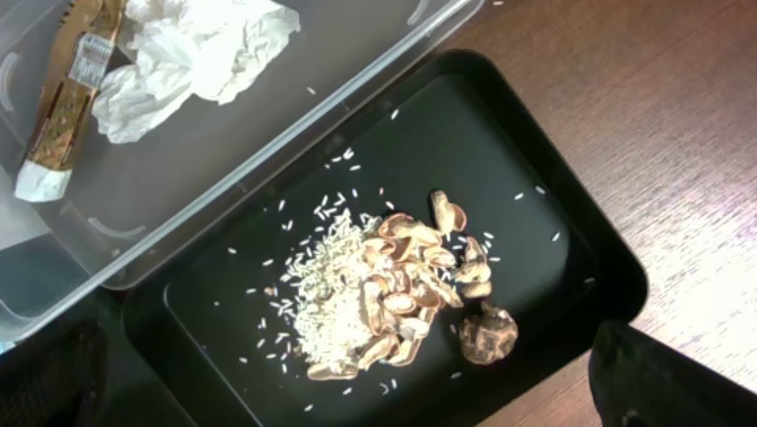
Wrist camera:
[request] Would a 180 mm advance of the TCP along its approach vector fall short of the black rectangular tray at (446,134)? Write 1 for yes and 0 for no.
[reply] 1
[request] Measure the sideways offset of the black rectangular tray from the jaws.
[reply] I'd say 62 mm right.
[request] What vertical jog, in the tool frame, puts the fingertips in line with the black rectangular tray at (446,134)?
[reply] Go 49 mm down.
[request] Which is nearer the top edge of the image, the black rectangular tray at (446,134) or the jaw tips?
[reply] The black rectangular tray at (446,134) is closer to the top edge than the jaw tips.
